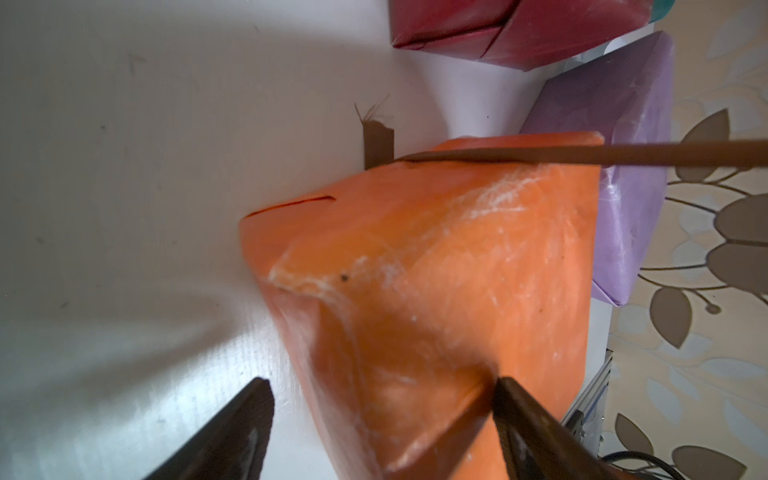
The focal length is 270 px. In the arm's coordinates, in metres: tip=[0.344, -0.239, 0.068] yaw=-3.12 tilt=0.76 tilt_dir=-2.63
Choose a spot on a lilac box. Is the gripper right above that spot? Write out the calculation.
Lilac box: at (612, 97)
Where the gripper would land: (383, 391)
Offset right in the image ≈ 0.188 m
Offset up in the image ≈ 0.126 m
Image right, in the arm's axes = (cos(yaw), sin(yaw)) = (cos(-3.12), sin(-3.12)) = (-1.000, -0.022)
Image up, in the arm's axes = (-sin(yaw), cos(yaw)) = (0.022, -1.000)
Move = offset right × image right + offset up × image up = 0.188 × (-1.000, -0.022) + 0.126 × (0.022, -1.000) = (-0.185, -0.130) m
Goal = tip + move = (0.344, -0.239) + (-0.185, -0.130) = (0.159, -0.369) m
Length of the move = √((-0.185)² + (-0.130)²) = 0.226 m
Lined up (within 0.02 m)? 0.226 ≥ 0.02, so no
